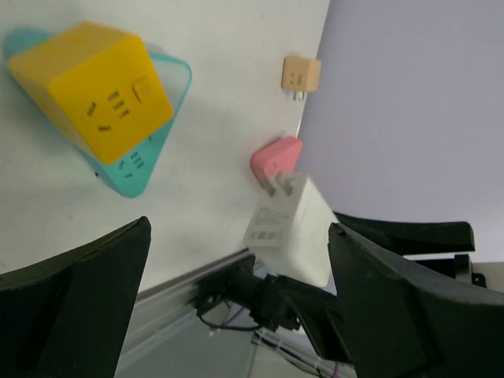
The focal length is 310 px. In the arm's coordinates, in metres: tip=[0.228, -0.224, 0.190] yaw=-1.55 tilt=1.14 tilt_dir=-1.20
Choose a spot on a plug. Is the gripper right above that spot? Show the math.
Plug: pixel (287, 230)
Spot straight below the gripper: (15, 154)
Gap right in the image ~ 0.025 m
Gap up in the image ~ -0.014 m
Image right, in the arm's axes = (cos(yaw), sin(yaw)) = (cos(-1.55), sin(-1.55)) = (0.021, -1.000)
Image up, in the arm's axes = (-sin(yaw), cos(yaw)) = (1.000, 0.021)
Move = gap right * image right + gap up * image up = 0.025 * (0.021, -1.000) + (-0.014) * (1.000, 0.021) = (-0.013, -0.025) m
Goal = tip + move = (0.228, -0.224) + (-0.013, -0.025) = (0.215, -0.249) m
Distance to move = sqrt((-0.013)**2 + (-0.025)**2) = 0.028 m
Lined up (within 0.02 m)? 0.028 >= 0.02, so no
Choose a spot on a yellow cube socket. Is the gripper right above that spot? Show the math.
Yellow cube socket: pixel (91, 78)
Spot straight below the gripper: (15, 154)
Gap right in the image ~ 0.011 m
Gap up in the image ~ 0.059 m
Image right, in the arm's axes = (cos(yaw), sin(yaw)) = (cos(-1.55), sin(-1.55)) = (0.021, -1.000)
Image up, in the arm's axes = (-sin(yaw), cos(yaw)) = (1.000, 0.021)
Move = gap right * image right + gap up * image up = 0.011 * (0.021, -1.000) + 0.059 * (1.000, 0.021) = (0.059, -0.010) m
Goal = tip + move = (0.228, -0.224) + (0.059, -0.010) = (0.287, -0.234) m
Distance to move = sqrt(0.059**2 + (-0.010)**2) = 0.060 m
Lined up (within 0.02 m)? 0.060 >= 0.02, so no
